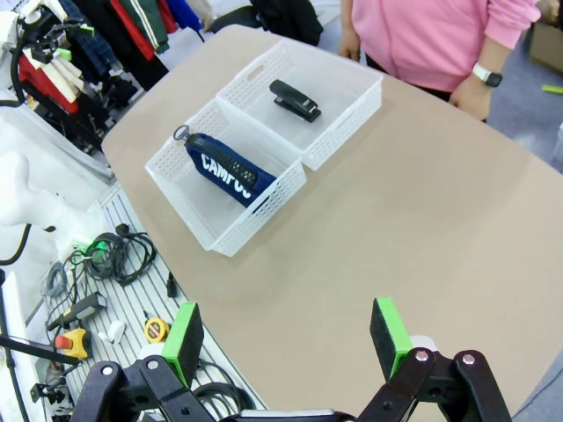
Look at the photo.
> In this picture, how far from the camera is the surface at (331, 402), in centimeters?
The camera is 39.3 cm from the surface at (331, 402).
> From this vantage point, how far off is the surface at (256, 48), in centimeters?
It's roughly 81.5 cm from the lens.
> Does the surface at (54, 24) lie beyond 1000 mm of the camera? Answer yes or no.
no
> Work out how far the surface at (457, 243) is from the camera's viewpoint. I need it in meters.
The camera is 0.423 m from the surface at (457, 243).
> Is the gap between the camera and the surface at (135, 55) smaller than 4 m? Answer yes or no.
yes
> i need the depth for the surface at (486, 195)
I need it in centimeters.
Around 43.3 cm.
